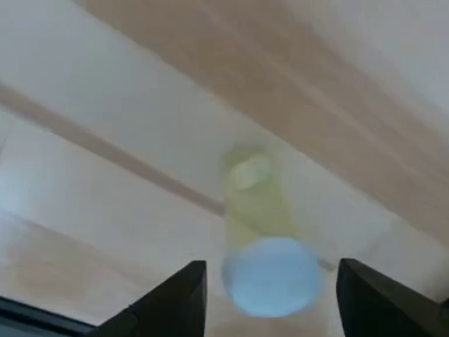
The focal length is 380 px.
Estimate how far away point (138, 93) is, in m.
0.126
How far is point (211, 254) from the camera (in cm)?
17.5
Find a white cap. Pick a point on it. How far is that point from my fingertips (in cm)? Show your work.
Where the fingertips would meet: pixel (274, 275), depth ≈ 10.9 cm
White cap: pixel (273, 280), depth ≈ 9.7 cm
Ahead = object depth - fingertip depth = 9.7 - 10.9 = -1.2 cm
Right of the fingertips ≈ -0.1 cm
Down from the fingertips ≈ -0.1 cm
Straight-line distance = sqrt(ahead^2 + right^2 + down^2) = sqrt((-1.2)^2 + (-0.1)^2 + (-0.1)^2) = 1.2 cm
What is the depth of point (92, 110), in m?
0.129
